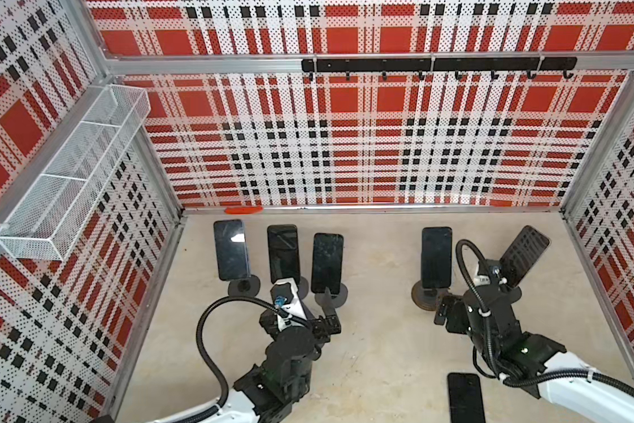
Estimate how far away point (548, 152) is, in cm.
113.2
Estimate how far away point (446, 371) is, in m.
0.905
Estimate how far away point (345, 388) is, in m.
0.894
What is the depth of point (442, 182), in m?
1.234
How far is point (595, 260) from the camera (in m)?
1.151
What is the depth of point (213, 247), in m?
0.992
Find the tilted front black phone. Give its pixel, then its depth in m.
(468, 419), 0.843 m
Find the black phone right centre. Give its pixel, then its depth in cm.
(430, 237), 93.8 cm
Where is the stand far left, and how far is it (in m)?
(240, 289), 1.052 m
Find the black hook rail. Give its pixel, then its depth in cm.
(530, 65), 89.4 cm
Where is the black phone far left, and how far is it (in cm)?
(226, 231), 99.4 cm
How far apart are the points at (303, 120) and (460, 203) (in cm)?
53.8
